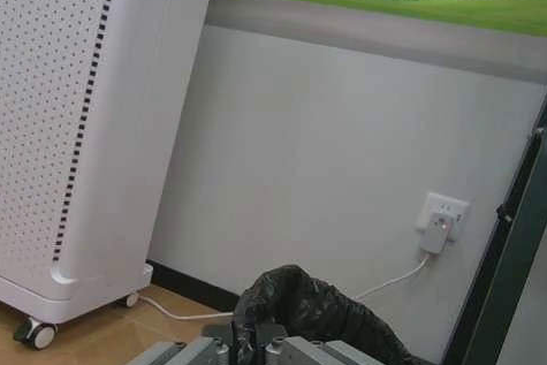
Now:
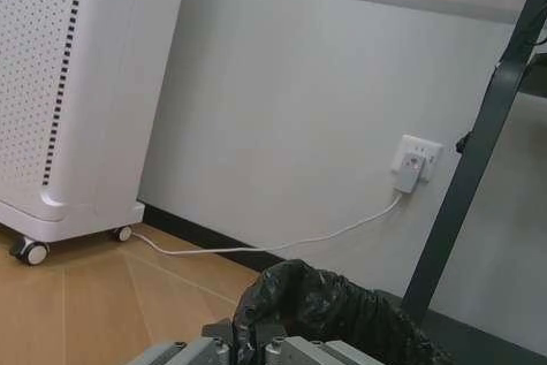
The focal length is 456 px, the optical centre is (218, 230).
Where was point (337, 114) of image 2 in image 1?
[358, 170]
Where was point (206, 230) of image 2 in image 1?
[215, 289]
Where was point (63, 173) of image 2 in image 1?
[76, 247]
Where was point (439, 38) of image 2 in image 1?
[464, 96]
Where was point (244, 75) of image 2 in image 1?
[257, 128]
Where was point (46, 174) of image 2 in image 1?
[57, 249]
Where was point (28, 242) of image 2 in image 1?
[34, 324]
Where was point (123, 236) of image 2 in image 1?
[130, 301]
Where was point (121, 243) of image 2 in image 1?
[128, 309]
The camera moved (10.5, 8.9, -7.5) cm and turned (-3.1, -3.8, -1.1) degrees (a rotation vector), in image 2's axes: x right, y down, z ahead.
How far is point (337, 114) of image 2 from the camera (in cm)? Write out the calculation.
Match in image 1: (358, 170)
Lens distortion: small
Corrected for the turn = (358, 170) rotated by (3.1, 3.8, 1.1) degrees = (395, 146)
Parallax in x = 395 − 337 = 58 px
Pixels from centre = 395 − 218 = 177 px
Depth = (focal length × move right − pixels from centre × move ahead) ÷ parallax = (456 × 10.5 − 177 × (-7.5)) ÷ 58 = (4788 − (-1327.5)) ÷ 58 = 6115.5 ÷ 58 = 105.4 cm
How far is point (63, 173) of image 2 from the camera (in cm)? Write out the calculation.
Match in image 1: (76, 247)
Lens distortion: small
Corrected for the turn = (76, 247) rotated by (3.1, 3.8, 1.1) degrees = (109, 220)
Parallax in y = 220 − 173 = 47 px
Pixels from centre = 220 − 230 = -10 px
Depth = (focal length × move down − pixels from centre × move ahead) ÷ parallax = (456 × 8.9 − (-10) × (-7.5)) ÷ 47 = (4058.4 − 75) ÷ 47 = 3983.4 ÷ 47 = 84.8 cm
